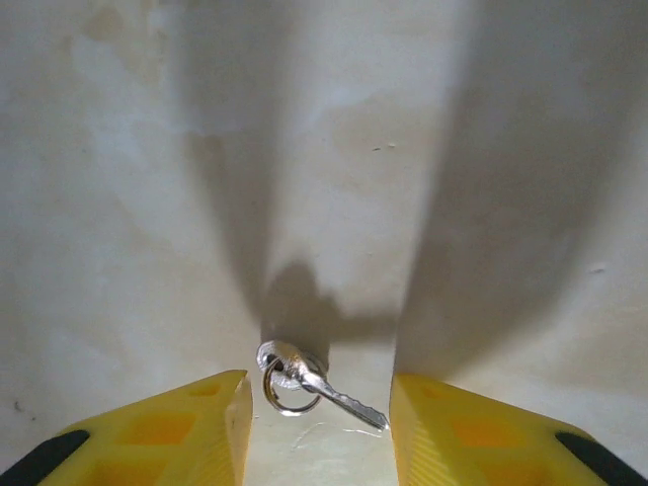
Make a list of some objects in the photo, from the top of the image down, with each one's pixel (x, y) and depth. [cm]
silver key: [288, 359]; 9.2 cm
metal key ring: [269, 393]; 9.7 cm

